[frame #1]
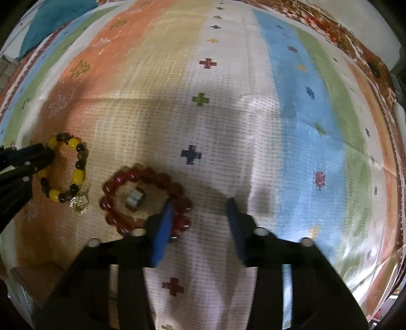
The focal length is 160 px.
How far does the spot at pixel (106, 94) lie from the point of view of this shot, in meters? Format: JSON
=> {"answer_m": 0.137}
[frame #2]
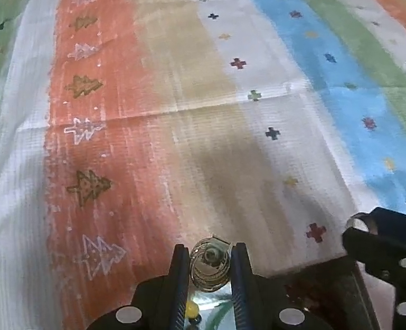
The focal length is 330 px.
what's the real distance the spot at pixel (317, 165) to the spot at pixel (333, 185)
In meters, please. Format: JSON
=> {"answer_m": 0.028}
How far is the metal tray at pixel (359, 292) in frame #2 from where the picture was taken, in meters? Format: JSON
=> {"answer_m": 0.195}
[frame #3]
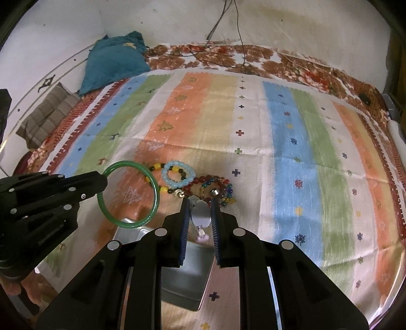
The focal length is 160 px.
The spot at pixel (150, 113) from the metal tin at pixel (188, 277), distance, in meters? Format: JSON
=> {"answer_m": 0.429}
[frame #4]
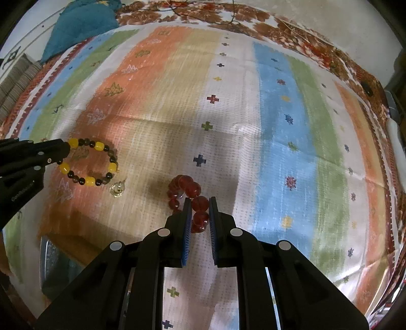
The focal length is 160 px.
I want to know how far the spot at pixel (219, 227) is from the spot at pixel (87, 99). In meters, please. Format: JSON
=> {"answer_m": 0.327}
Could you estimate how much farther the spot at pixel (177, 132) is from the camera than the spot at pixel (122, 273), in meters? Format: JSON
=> {"answer_m": 0.164}
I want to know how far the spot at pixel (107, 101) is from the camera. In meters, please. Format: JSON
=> {"answer_m": 0.229}
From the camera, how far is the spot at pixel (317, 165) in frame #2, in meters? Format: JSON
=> {"answer_m": 0.322}
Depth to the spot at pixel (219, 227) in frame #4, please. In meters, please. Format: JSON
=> {"answer_m": 0.084}
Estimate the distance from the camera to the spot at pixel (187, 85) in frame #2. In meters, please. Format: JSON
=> {"answer_m": 0.369}
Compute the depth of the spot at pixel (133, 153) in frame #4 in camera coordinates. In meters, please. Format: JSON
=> {"answer_m": 0.201}
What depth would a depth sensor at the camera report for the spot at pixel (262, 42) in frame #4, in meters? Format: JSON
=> {"answer_m": 0.371}
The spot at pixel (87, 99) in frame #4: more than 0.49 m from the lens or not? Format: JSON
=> {"answer": false}
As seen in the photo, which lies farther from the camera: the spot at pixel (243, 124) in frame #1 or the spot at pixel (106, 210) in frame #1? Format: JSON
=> {"answer": "spot at pixel (243, 124) in frame #1"}
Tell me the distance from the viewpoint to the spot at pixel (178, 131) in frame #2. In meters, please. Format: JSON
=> {"answer_m": 0.331}
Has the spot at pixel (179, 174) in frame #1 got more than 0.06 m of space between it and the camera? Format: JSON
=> {"answer": true}
